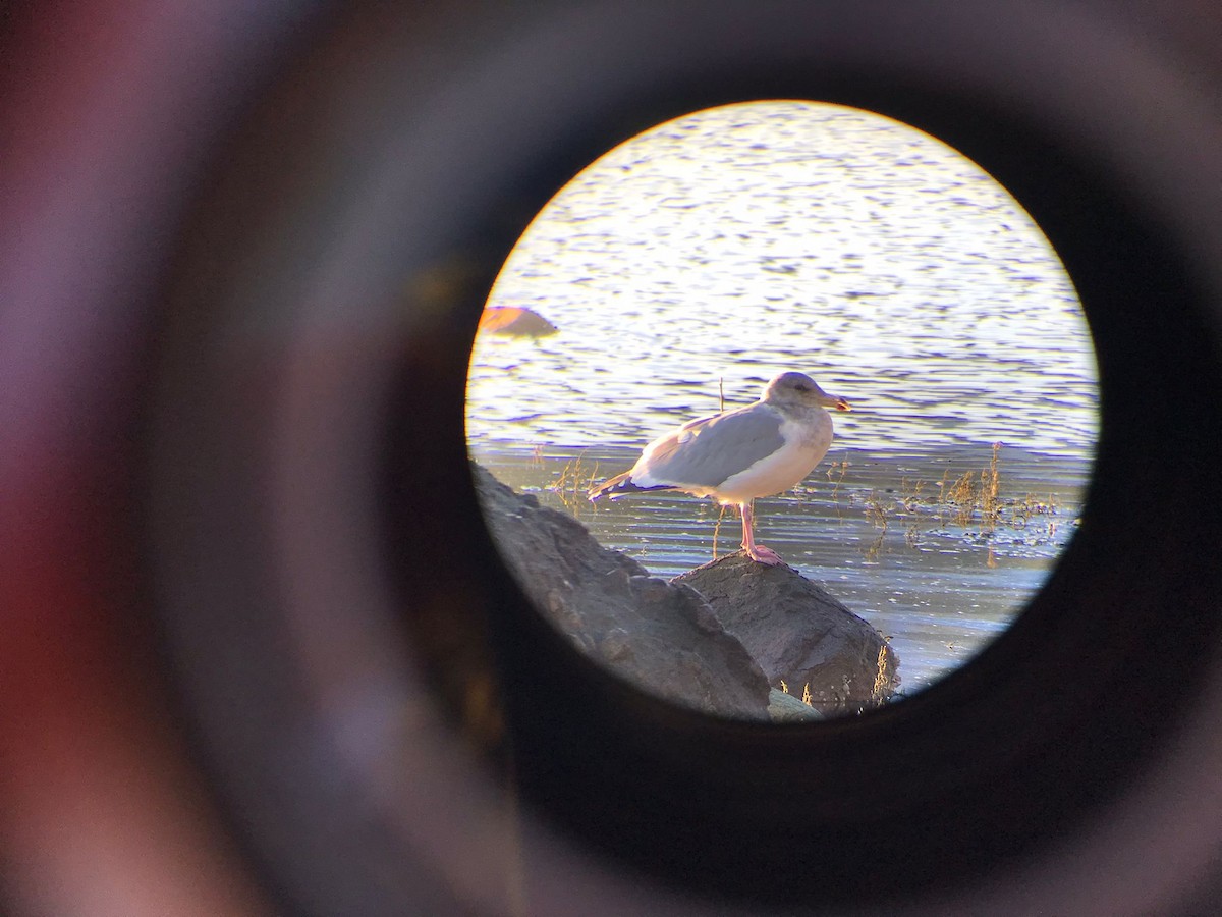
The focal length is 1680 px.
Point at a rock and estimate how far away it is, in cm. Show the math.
Pixel: (621, 609)
Edge pixels: (471, 472), (765, 716)
Apparent size = √((765 - 471)² + (716 - 472)²) = 382 px
Actual size ≈ 67.6 cm
Depth = focal length · actual size / apparent size = 1680 · 67.6 / 382 = 297.3 cm
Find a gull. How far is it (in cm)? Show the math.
Pixel: (740, 452)
Edge pixels: (592, 499), (850, 409)
Apparent size = √((850 - 592)² + (499 - 409)²) = 273 px
Actual size ≈ 57.9 cm
Depth = focal length · actual size / apparent size = 1680 · 57.9 / 273 = 356.3 cm
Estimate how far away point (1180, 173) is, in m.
2.08
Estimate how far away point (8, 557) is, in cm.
198.1
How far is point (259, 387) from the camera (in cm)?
207.9
